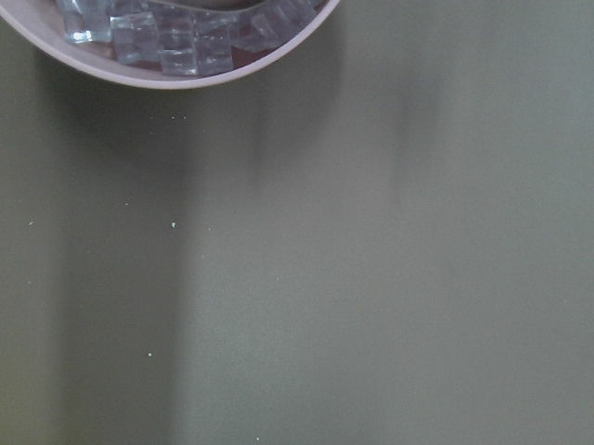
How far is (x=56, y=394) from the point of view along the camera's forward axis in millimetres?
319

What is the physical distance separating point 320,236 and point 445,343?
0.416 feet

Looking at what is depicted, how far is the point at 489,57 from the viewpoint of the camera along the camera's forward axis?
0.985ft

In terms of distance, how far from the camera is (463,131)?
1.004 feet

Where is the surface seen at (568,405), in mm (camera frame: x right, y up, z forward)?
(214, -146, 338)

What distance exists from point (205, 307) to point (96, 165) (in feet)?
0.41

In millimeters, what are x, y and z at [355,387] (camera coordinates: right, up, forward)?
(44, -128, 329)

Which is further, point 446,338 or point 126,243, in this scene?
point 446,338

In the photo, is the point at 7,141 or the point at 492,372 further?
the point at 492,372

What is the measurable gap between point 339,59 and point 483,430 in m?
0.30

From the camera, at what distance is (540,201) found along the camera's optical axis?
315 mm

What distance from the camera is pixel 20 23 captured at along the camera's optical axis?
0.20 m

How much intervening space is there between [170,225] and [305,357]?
0.14 metres

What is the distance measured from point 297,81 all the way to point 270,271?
0.14 metres

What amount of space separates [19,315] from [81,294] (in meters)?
0.05

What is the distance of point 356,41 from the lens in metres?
0.29

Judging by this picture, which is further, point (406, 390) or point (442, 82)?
point (406, 390)

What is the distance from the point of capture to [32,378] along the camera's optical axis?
316mm

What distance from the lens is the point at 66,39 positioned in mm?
222

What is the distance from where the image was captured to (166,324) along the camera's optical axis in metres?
0.32

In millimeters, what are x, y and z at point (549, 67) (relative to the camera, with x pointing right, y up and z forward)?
(178, 109, 303)
